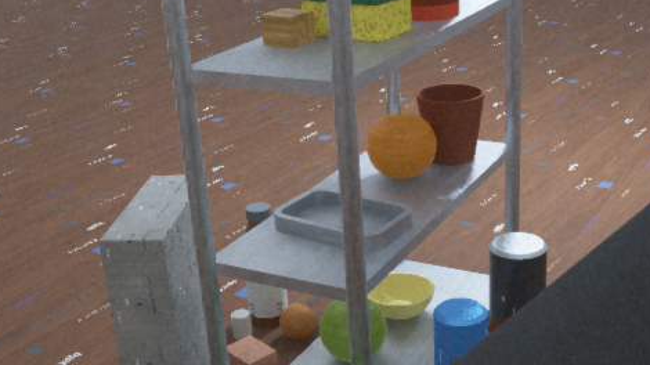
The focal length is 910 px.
Operator: Which is nearest the camera out of pixel (534, 35) and the cup at (452, 119)? Tell me briefly.
Robot: the cup at (452, 119)
Operator: Does the camera see the box at (156, 302) at a greater distance than pixel (267, 69)?
Robot: yes
Operator: I'm wondering how far the tray at (325, 219) is from pixel (267, 69). Measure in inches. Roughly is fine. Answer in a sentence.
Robot: The distance is about 8 inches.
Operator: The tray at (325, 219) is how far from the camera? Measure in inches. Roughly is fine. Answer in a sentence.
Robot: The camera is 37 inches from the tray at (325, 219).
Operator: Can you tell me which is farther away, pixel (454, 181) or pixel (605, 234)? Answer in a sentence.
Robot: Pixel (605, 234) is further.
